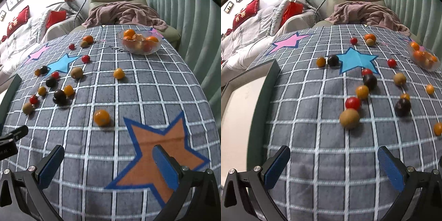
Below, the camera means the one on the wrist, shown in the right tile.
Q: Depth estimate for the desk near (302, 109), please.
A: 16.4 centimeters
Q: How far does the camera sit from the surface at (313, 183)?
A: 10.7 centimeters
Q: Estimate the distance between the camera and the loose small round fruits near (364, 92).
A: 15.3 centimeters
Q: Checking: how far is the surface at (293, 85) from my camera right now?
A: 19.7 centimeters
Q: Which is the more faraway one, the surface at (322, 52) or the surface at (389, 156)?
A: the surface at (322, 52)
